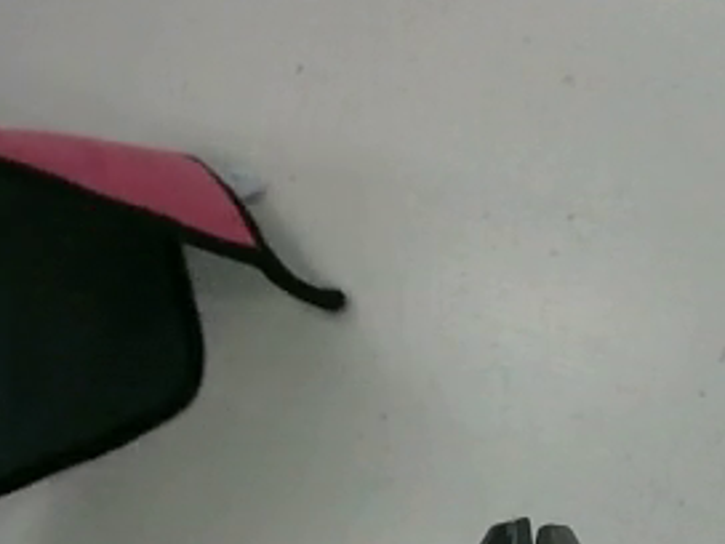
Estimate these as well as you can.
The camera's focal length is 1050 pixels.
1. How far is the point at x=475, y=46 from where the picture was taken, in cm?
Approx. 55.2 cm.
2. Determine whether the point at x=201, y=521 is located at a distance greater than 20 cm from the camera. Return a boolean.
True
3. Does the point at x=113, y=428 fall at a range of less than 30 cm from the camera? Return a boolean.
False
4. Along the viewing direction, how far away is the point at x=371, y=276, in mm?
Approx. 547 mm.
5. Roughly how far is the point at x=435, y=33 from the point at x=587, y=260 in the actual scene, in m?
Approx. 0.154 m.
